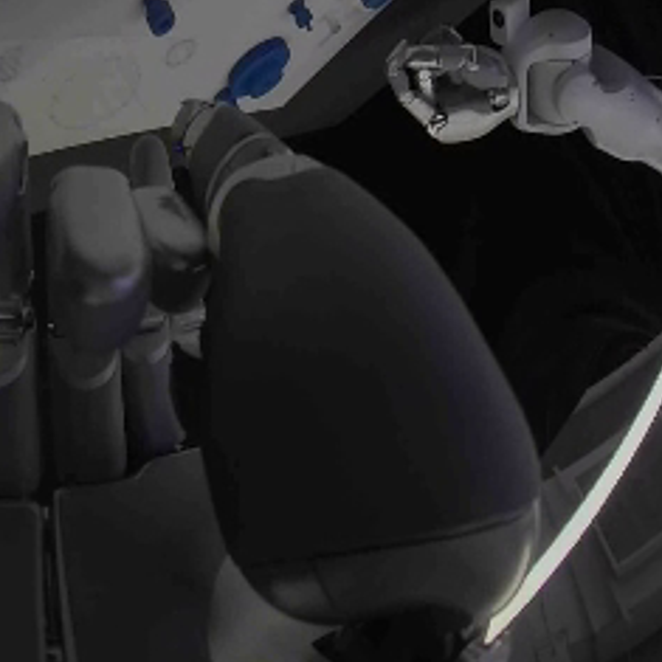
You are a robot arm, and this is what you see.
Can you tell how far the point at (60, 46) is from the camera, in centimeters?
Around 11.9 centimeters.

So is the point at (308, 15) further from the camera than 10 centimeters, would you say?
Yes.

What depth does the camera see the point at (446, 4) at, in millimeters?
Around 447 millimeters.

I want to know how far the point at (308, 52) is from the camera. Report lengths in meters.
Around 0.316 meters.

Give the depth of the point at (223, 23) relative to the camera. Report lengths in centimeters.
Around 18.9 centimeters.

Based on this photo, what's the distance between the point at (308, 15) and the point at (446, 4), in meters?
Around 0.341 meters.

